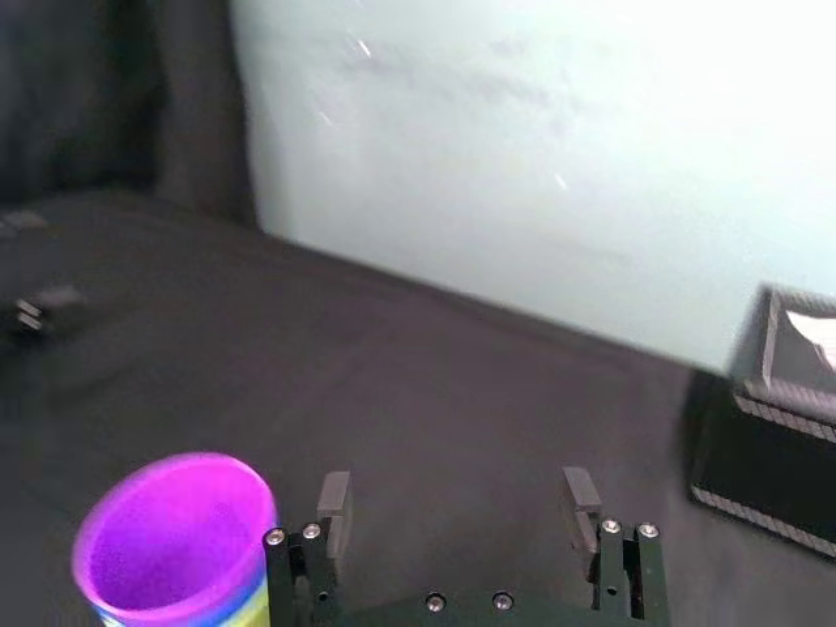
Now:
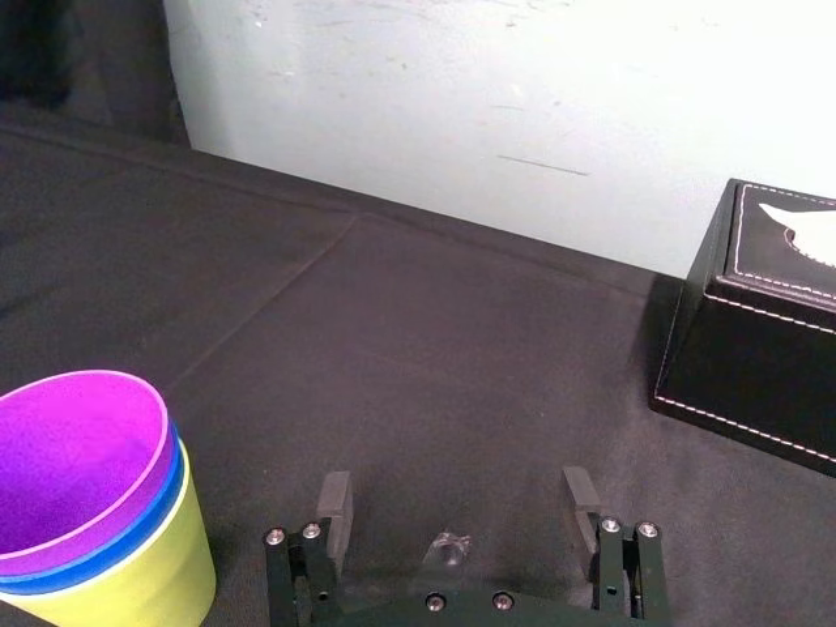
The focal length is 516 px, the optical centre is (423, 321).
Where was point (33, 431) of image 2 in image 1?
[156, 505]
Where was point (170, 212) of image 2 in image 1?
[245, 293]
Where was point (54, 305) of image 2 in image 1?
[145, 377]
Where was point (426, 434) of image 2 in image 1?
[474, 516]
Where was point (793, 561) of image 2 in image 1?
out of view
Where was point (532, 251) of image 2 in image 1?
[574, 340]
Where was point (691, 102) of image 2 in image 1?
[727, 198]
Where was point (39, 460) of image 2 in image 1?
[157, 529]
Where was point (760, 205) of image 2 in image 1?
[787, 313]
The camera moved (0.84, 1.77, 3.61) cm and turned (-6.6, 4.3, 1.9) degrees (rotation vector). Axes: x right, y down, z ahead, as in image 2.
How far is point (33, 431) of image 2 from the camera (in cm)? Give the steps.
Same point in image 1: (156, 505)
Lens distortion: small
Without the rotation = (156, 505) rotated by (6.6, -4.3, -1.9) degrees = (121, 456)
Disparity in x = 121 - 33 = 88 px
Pixels from centre = 121 - 423 = -302 px
Depth = (focal length × move right - pixels from centre × move ahead) / disparity = (516 × 0.84 - (-302) × 3.61) / 88 = (433.44 - (-1090.22)) / 88 = 1523.66 / 88 = 17.3 cm
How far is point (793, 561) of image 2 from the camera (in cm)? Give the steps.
Same point in image 1: out of view, so can't triangulate
Estimated depth ≈ 23.8 cm
